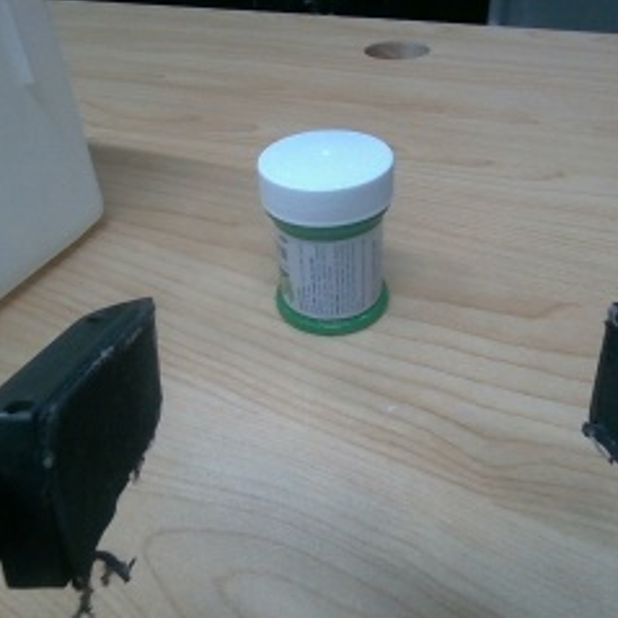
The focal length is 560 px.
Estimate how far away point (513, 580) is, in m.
0.122
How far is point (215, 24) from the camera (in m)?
0.510
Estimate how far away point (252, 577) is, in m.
0.125
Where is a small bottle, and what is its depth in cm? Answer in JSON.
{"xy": [327, 169], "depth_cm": 15.9}
